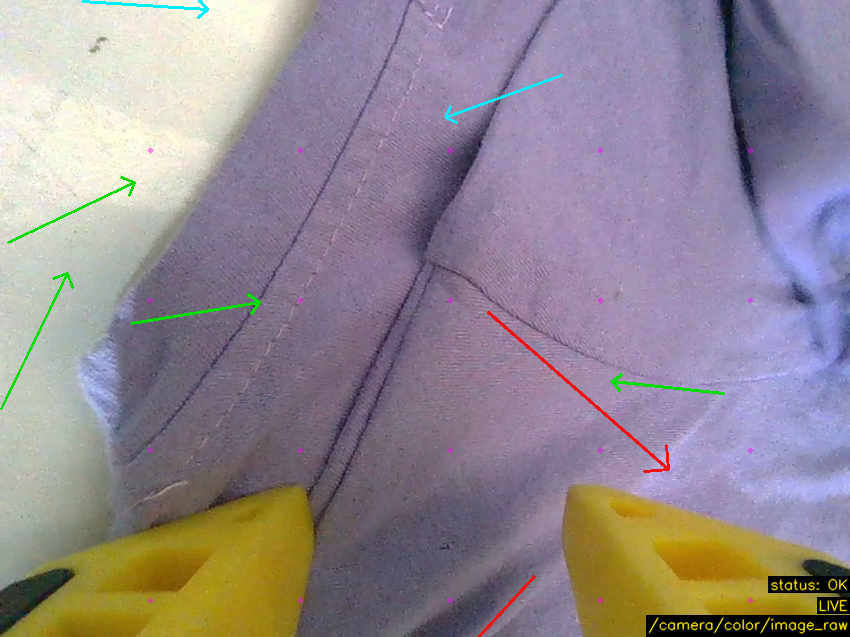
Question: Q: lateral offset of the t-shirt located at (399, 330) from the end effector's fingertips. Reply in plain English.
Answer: Roughly 0.7 cm left for the t-shirt located at (399, 330).

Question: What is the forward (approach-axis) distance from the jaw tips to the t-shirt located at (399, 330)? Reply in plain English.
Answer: Around 1.8 cm to go.

